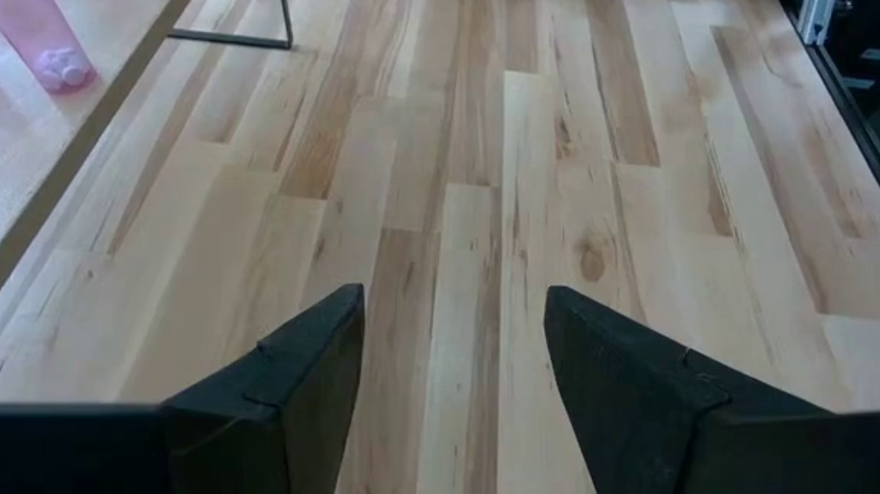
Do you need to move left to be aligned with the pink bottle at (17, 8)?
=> Yep.
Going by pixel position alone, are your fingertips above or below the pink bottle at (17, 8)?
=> In the frame, the fingertips are below the pink bottle at (17, 8).
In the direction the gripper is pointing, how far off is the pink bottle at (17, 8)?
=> That'd be 11.1 centimetres.
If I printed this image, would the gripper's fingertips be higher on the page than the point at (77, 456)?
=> Yep.
